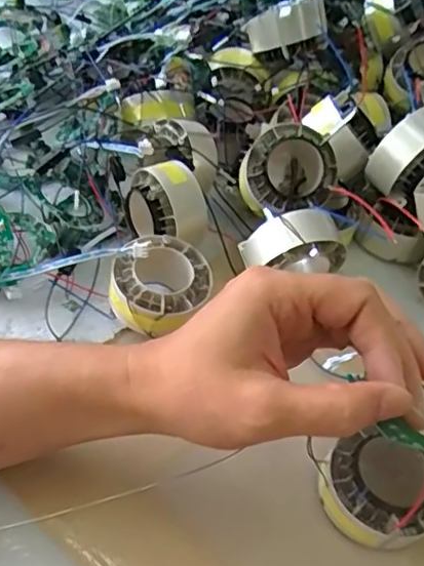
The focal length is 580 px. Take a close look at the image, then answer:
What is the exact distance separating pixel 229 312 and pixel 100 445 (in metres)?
0.137

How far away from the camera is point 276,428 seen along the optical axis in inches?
9.33

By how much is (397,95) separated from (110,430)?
1.306 ft

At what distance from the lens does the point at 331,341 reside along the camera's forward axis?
1.002 ft

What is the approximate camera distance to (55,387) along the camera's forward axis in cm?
26.7

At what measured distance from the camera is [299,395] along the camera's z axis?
238 millimetres

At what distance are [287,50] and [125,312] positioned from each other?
289 mm

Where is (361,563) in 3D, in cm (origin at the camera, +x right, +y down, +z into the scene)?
(8.3, 15.7, 31.8)

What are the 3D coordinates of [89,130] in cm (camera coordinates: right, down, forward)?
(-10.1, -12.4, 48.1)

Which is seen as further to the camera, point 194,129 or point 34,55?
point 34,55

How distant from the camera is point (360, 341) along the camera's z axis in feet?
0.850

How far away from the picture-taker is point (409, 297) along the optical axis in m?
0.452

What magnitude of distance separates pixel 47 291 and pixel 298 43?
302mm

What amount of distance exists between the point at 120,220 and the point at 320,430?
0.277 m

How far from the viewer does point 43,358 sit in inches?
10.98

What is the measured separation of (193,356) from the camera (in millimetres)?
256

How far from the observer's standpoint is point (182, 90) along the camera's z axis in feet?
1.620

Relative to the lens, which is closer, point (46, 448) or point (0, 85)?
point (46, 448)

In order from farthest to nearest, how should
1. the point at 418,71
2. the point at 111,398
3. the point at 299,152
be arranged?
the point at 418,71
the point at 299,152
the point at 111,398

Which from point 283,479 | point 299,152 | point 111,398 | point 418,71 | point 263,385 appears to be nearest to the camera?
point 263,385

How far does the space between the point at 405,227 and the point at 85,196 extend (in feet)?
0.827

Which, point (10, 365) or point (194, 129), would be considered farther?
point (194, 129)

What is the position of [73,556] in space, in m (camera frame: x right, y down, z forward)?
(-0.076, 0.150, 0.301)
